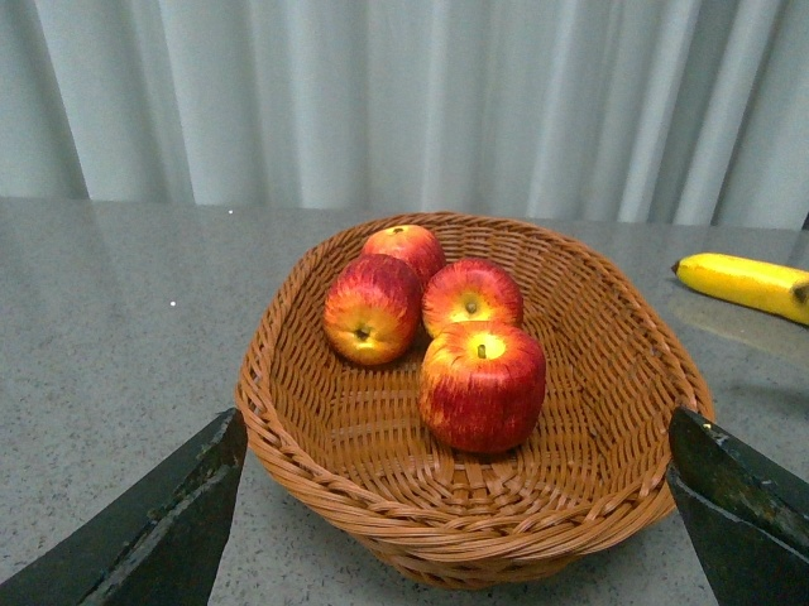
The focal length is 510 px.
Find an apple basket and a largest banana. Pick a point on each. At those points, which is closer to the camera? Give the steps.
Apple basket: pixel (453, 518), depth ≈ 17.9 cm
Largest banana: pixel (767, 287), depth ≈ 43.6 cm
Depths: 17.9 < 43.6
Answer: apple basket
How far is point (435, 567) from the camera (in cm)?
20.2
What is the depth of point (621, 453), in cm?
26.2
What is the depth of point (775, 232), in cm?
62.7
